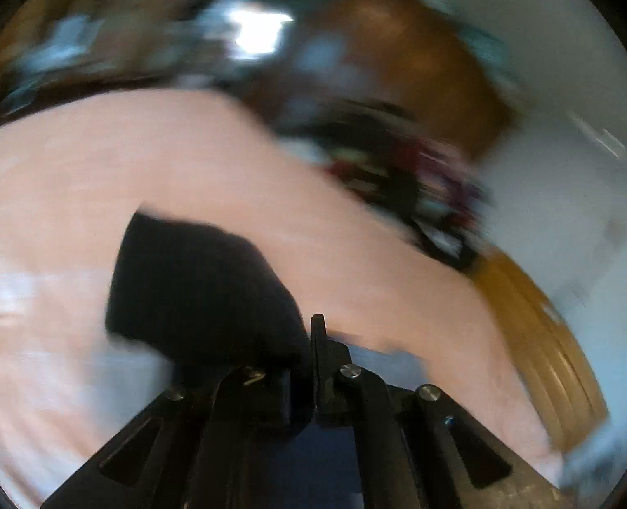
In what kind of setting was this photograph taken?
Indoors, apparently a bedroom
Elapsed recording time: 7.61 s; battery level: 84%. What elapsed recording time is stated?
The stated elapsed recording time is 7.61 s.
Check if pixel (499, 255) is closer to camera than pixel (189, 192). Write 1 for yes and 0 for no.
0
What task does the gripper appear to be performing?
Handling a dark cloth item
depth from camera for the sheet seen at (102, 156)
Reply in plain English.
Looks like 0.21 m.
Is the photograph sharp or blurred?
Blurred
